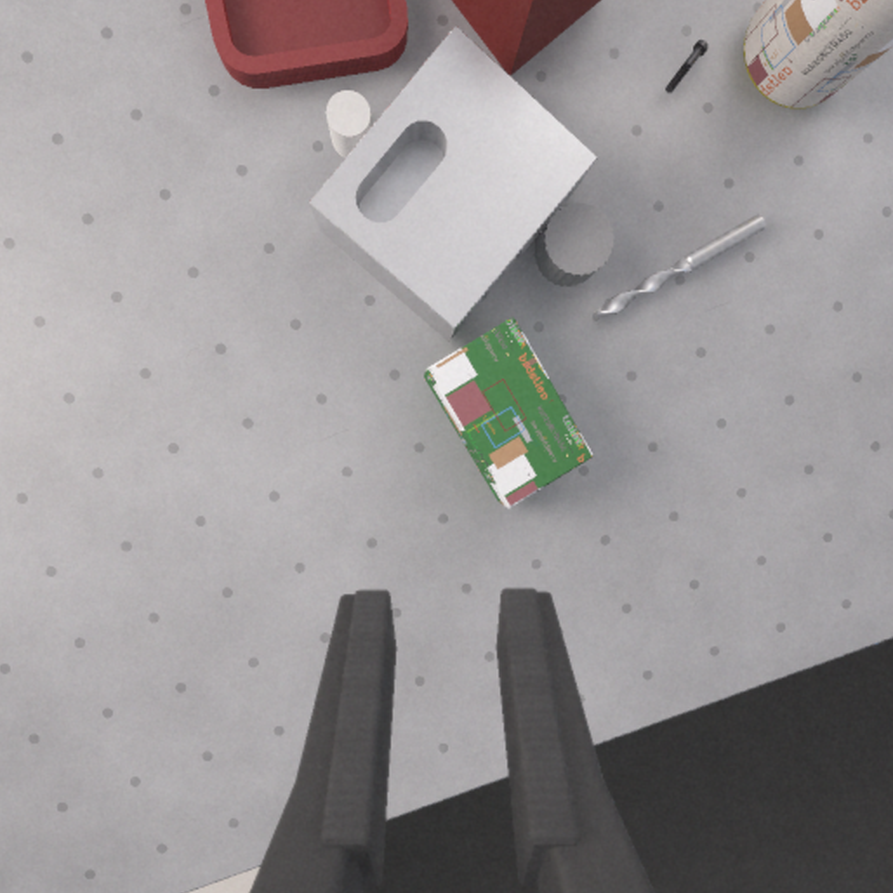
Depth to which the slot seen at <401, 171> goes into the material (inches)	0.5 inches
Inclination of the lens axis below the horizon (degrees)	85°
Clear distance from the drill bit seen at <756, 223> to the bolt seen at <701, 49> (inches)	2.7 inches
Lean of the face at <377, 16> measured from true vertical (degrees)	90°
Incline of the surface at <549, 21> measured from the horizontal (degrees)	90°
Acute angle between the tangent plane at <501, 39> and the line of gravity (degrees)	0°
